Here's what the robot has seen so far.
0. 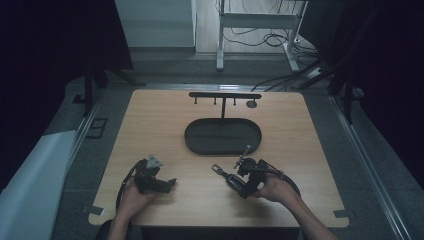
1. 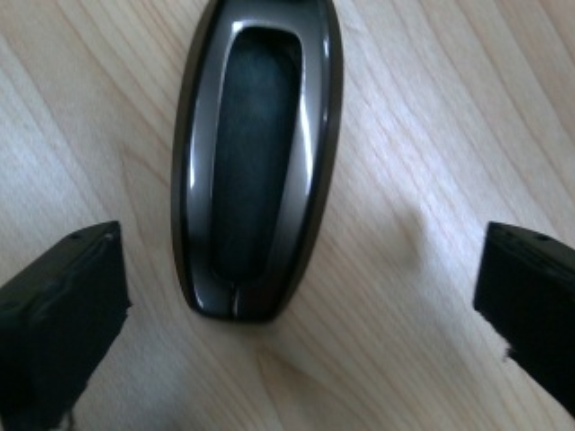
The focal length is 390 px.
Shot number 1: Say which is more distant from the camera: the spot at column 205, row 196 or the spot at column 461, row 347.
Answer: The spot at column 461, row 347
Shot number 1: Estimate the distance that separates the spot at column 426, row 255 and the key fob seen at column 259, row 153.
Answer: 6.1 cm
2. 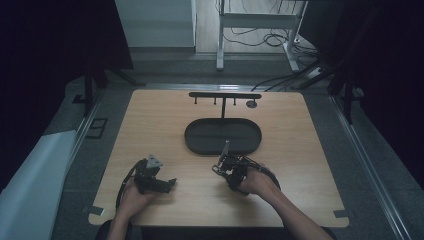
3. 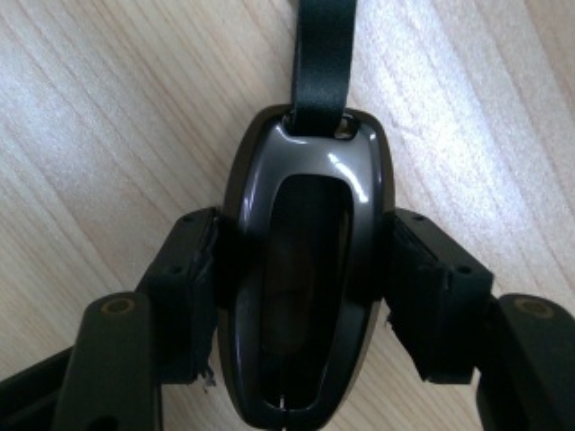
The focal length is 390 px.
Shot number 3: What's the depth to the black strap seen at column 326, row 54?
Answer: 7.5 cm
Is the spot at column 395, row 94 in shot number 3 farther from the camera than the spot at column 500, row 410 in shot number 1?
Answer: No
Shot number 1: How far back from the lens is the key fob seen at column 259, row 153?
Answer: 9.5 cm
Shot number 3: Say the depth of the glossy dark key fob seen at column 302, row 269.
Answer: 8.3 cm
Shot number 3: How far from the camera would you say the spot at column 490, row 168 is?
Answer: 10.4 cm
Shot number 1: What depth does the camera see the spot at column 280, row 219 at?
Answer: 9.8 cm
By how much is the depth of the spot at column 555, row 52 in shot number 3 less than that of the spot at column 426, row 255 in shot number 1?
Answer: 2.2 cm
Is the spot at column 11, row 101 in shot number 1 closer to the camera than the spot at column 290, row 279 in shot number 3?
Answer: No
